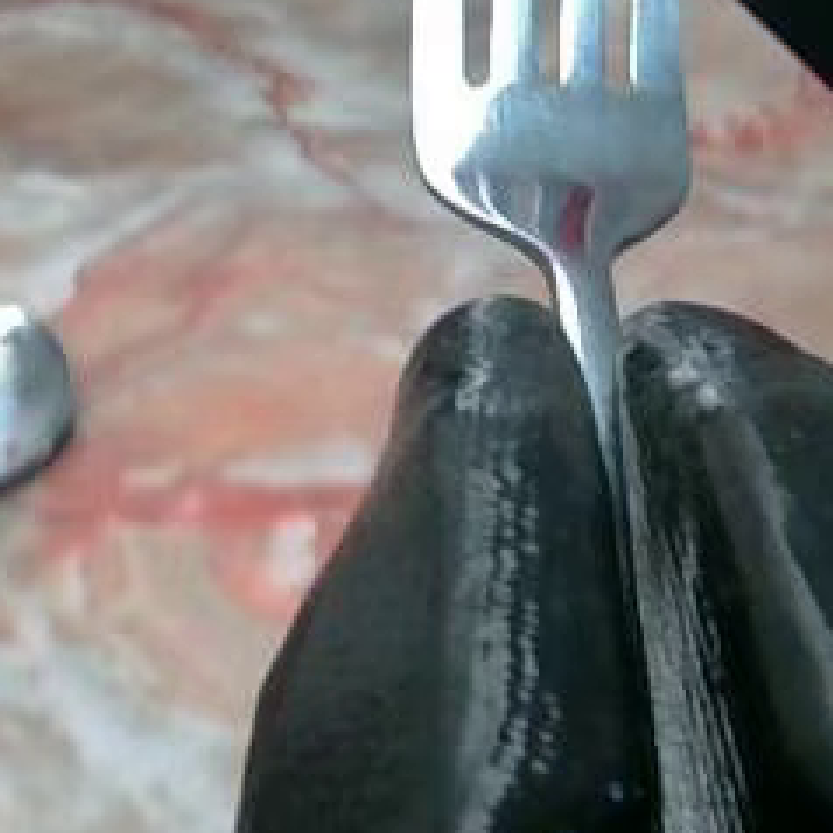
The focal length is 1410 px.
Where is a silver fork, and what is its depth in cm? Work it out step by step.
Position in the image: (565, 166)
Opposite edges: (414, 108), (684, 108)
Size in the image = 684 - 414 = 270 px
True size: about 2.3 cm
Depth = focal length * true size / size in the image = 1410 * 2.3 / 270 = 12.0 cm
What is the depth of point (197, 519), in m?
0.294
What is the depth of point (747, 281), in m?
0.378
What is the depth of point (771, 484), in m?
0.071
